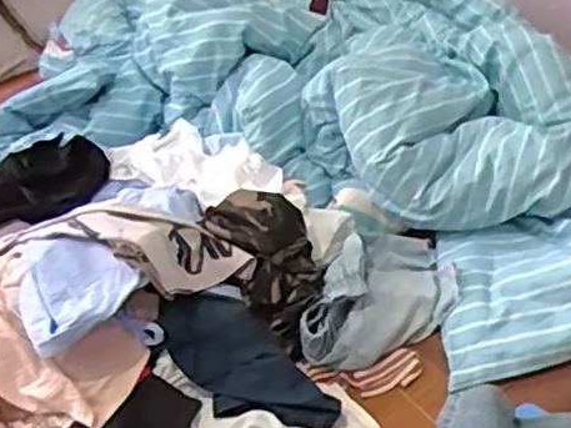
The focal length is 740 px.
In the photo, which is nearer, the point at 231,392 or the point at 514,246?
the point at 231,392

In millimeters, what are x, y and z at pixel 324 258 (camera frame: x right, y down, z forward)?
(66, 72, 1191)

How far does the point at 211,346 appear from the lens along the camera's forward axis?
3.544 feet

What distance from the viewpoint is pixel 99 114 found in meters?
1.502

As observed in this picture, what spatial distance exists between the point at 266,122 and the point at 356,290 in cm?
35.6

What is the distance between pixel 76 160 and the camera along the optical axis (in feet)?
4.467

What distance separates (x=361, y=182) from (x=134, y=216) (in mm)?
373

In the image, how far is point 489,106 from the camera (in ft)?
4.305

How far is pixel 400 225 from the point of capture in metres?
1.261

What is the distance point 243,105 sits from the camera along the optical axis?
1296 millimetres

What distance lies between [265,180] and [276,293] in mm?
252

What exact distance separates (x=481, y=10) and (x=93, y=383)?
1.028m

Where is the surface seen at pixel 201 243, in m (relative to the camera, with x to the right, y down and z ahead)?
(-0.119, 0.044, 1.123)

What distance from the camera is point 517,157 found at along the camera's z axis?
3.591 ft

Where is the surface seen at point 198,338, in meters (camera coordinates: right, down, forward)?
(-0.120, 0.178, 1.085)

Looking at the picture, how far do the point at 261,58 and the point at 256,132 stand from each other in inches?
7.94

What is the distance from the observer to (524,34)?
1253 millimetres

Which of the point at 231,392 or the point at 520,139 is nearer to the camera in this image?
the point at 231,392

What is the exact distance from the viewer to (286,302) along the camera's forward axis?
42.55 inches

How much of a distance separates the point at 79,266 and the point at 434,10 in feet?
2.998
